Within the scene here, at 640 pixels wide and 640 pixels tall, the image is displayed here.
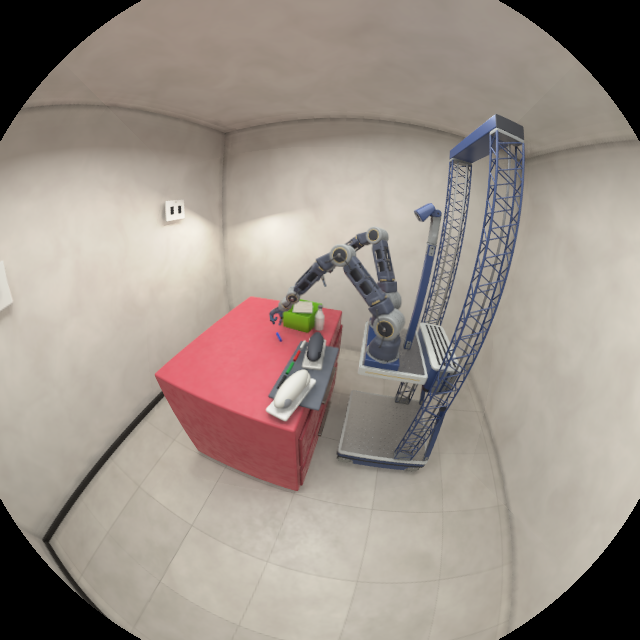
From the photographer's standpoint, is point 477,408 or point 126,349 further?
point 477,408

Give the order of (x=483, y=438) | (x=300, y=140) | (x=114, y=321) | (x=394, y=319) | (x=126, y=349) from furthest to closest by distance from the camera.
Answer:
(x=300, y=140), (x=483, y=438), (x=126, y=349), (x=114, y=321), (x=394, y=319)

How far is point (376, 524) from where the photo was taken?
0.893 meters

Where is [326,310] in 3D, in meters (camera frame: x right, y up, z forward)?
(0.048, 0.070, 1.616)

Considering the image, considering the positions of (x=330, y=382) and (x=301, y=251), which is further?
(x=301, y=251)

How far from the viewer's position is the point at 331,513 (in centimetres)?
97.3

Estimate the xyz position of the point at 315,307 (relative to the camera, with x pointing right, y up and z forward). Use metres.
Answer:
(-0.030, 0.084, 1.478)

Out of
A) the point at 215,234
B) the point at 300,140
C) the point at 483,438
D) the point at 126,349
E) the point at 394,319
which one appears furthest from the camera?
the point at 215,234

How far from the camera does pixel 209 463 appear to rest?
46.40 inches

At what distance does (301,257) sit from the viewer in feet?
7.108

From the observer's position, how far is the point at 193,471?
1.091m

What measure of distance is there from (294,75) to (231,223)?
5.565ft

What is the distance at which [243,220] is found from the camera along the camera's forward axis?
2119 millimetres

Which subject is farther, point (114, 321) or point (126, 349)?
point (126, 349)

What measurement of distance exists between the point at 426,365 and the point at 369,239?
0.714m

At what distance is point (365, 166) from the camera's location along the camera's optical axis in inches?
63.43

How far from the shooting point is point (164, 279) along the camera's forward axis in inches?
62.24

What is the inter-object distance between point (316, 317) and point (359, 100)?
168.7 centimetres

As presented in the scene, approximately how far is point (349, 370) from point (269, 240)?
5.187 ft

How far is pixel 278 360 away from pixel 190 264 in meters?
1.522

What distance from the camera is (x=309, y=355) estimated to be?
3.298 ft

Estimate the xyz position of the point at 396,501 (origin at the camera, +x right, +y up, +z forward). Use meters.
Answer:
(0.493, -1.171, 1.024)

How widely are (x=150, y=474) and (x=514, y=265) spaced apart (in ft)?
11.444
